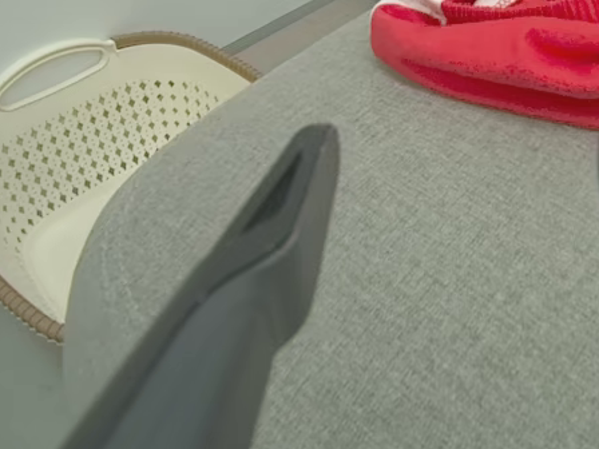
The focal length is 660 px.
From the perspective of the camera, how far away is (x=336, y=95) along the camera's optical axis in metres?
0.26

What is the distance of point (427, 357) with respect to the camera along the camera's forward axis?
0.19 m

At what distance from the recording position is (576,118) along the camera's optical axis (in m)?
0.22

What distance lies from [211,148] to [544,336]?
0.466 feet

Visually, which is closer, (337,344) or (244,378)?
(244,378)

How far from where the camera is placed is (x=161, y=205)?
24.8 centimetres

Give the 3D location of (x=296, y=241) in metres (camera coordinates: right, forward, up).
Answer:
(0.000, 0.085, -0.002)

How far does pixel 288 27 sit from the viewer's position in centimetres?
82.7

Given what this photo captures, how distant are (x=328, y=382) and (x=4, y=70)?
0.51 m

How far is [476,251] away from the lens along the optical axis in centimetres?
20.0

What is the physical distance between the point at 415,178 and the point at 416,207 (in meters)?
0.01

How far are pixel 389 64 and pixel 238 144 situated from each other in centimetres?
6.7

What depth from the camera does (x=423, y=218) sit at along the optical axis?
21.1 cm

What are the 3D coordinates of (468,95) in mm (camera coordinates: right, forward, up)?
(63, 238, 48)

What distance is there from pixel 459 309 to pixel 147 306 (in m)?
0.10

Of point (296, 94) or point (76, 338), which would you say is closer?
point (76, 338)

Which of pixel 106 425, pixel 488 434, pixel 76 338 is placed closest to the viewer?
pixel 106 425

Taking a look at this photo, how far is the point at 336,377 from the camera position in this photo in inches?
7.54

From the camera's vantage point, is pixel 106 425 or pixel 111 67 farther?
pixel 111 67

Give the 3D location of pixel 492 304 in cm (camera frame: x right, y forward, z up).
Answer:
(5.6, 18.9, -2.4)

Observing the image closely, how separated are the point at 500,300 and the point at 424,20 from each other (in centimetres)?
12.1

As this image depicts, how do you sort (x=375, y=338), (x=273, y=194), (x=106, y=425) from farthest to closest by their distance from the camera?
(x=375, y=338)
(x=273, y=194)
(x=106, y=425)

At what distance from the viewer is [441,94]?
0.25 metres
